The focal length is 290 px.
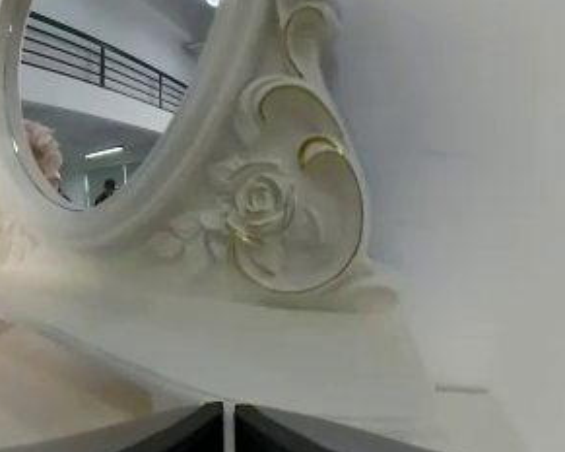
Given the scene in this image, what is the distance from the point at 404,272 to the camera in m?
0.264

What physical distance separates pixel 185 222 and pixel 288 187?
0.357 feet

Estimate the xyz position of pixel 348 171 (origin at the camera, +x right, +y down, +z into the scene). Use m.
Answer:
(0.051, -0.042, 0.228)

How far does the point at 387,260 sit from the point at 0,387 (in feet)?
1.423

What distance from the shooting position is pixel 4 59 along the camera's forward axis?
1.170 feet

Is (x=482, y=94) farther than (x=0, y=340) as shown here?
No

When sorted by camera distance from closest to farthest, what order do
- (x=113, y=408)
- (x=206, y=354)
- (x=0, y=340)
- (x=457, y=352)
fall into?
1. (x=206, y=354)
2. (x=113, y=408)
3. (x=457, y=352)
4. (x=0, y=340)

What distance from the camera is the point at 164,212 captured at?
0.274m

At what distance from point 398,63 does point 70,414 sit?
1.434 feet

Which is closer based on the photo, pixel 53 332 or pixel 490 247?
pixel 53 332

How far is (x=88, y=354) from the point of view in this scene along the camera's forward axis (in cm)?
16.6

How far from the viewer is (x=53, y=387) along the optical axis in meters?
0.225

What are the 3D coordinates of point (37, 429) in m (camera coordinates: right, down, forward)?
(-0.210, 0.177, 0.164)

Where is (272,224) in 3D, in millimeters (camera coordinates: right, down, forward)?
(-8, -2, 236)

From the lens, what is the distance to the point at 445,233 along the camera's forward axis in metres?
0.251

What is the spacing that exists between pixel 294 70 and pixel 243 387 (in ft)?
0.777

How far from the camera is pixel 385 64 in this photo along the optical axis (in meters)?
0.248

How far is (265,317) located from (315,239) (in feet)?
0.255

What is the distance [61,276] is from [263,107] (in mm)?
351

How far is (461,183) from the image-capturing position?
0.244m

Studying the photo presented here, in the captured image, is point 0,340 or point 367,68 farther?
point 0,340

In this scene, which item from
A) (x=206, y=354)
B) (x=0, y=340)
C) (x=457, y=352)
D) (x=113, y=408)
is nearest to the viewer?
(x=206, y=354)

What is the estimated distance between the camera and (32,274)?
0.357m
